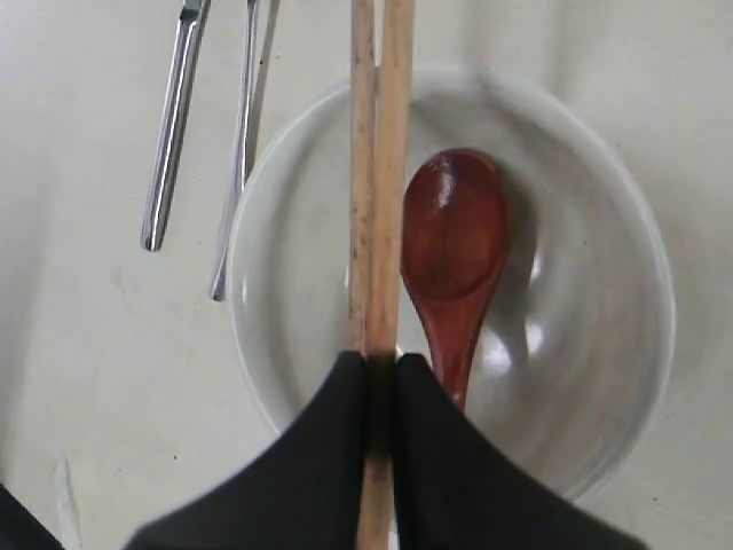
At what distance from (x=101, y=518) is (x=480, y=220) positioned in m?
0.282

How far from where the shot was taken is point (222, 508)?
61 mm

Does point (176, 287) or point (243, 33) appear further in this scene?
point (176, 287)

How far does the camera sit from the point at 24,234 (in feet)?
1.107

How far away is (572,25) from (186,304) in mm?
203

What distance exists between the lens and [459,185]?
176 millimetres

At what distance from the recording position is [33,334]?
13.35 inches

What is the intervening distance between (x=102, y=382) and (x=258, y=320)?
0.552ft

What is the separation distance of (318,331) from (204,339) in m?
0.091

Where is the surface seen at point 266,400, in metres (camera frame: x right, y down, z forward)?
(-0.032, 0.048, 0.183)

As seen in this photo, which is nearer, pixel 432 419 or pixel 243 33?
pixel 432 419

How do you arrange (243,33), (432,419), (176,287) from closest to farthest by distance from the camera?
(432,419)
(243,33)
(176,287)

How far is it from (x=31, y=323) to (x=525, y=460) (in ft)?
0.995

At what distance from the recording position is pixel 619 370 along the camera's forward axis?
143mm

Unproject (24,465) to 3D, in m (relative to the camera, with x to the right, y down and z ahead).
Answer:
(-0.212, 0.132, 0.354)

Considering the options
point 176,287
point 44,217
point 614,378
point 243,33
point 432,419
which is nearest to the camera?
point 432,419

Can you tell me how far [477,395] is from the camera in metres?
0.193

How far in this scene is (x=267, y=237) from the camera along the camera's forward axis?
0.186 m

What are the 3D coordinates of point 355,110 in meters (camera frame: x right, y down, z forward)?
(-0.003, -0.040, 0.159)

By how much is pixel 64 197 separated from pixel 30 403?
0.131 meters

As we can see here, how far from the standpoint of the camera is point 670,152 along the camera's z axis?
0.167 meters

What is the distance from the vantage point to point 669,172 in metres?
0.167

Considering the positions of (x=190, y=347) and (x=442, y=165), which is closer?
(x=442, y=165)
